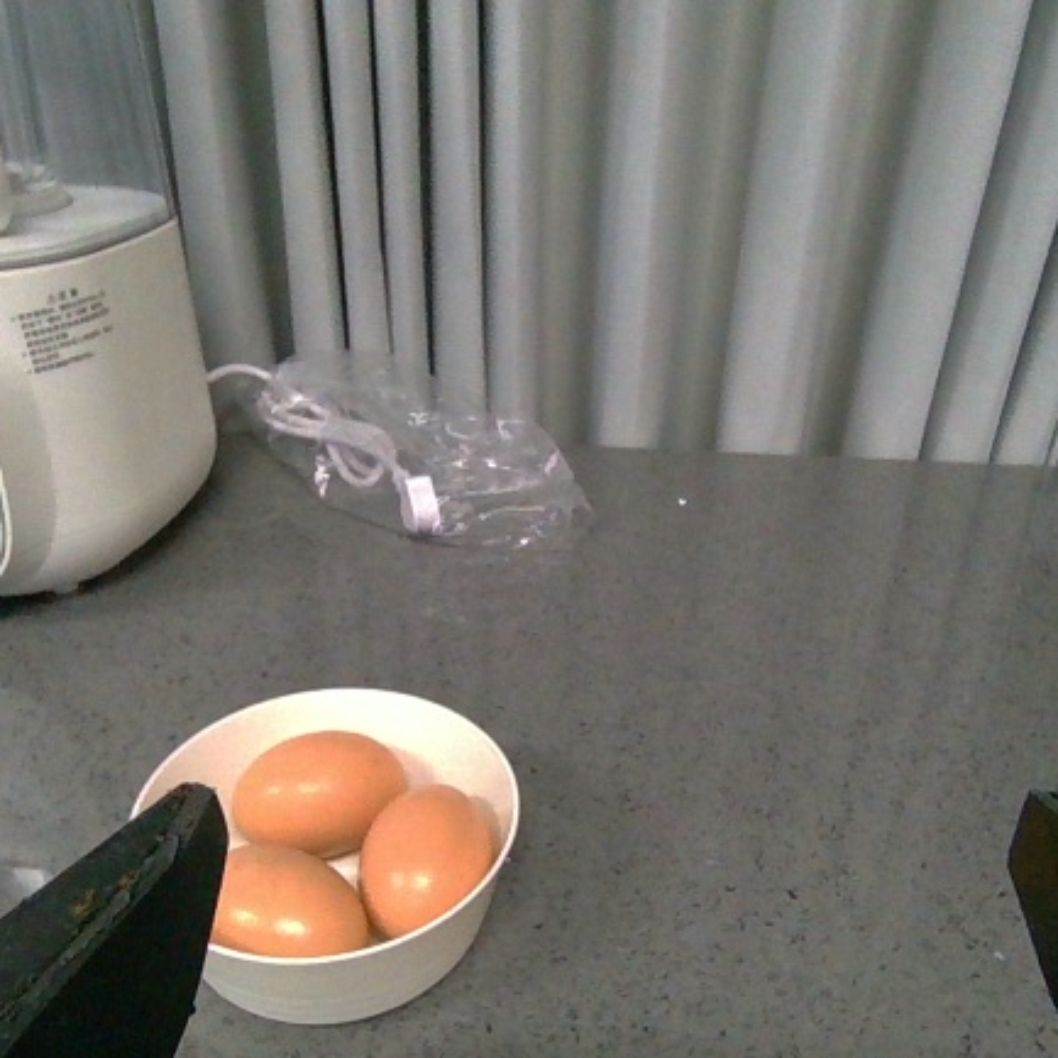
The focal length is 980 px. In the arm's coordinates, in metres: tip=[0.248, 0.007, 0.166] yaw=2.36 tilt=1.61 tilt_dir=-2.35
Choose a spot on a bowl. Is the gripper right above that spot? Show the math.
Bowl: at (350, 976)
Going straight down, the gripper lands: below the image
Gap right in the image ≈ -0.057 m
Gap up in the image ≈ 0.104 m
Image right, in the arm's axes = (cos(yaw), sin(yaw)) = (cos(2.36), sin(2.36)) = (-0.710, 0.704)
Image up, in the arm's axes = (-sin(yaw), cos(yaw)) = (-0.704, -0.710)
Move = gap right × image right + gap up × image up = -0.057 × (-0.710, 0.704) + 0.104 × (-0.704, -0.710) = (-0.033, -0.114) m
Goal = tip + move = (0.248, 0.007) + (-0.033, -0.114) = (0.215, -0.107) m
Distance to move = √((-0.033)² + (-0.114)²) = 0.119 m
Lined up (within 0.02 m)? 0.119 ≥ 0.02, so no
